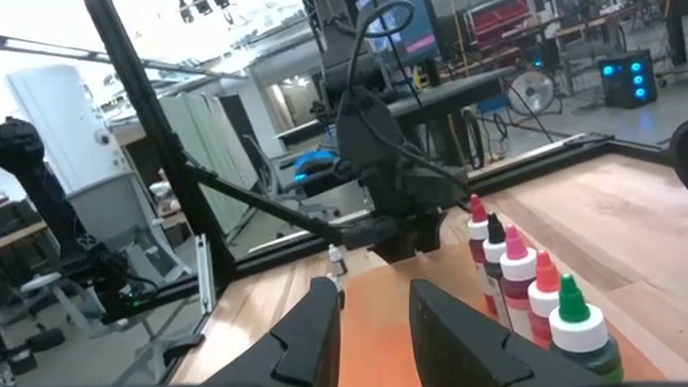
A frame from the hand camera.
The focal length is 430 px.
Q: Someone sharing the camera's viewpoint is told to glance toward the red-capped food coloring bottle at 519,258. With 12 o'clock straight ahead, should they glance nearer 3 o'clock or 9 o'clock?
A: 3 o'clock.
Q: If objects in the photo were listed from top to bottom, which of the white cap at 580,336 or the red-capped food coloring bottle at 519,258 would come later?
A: The white cap.
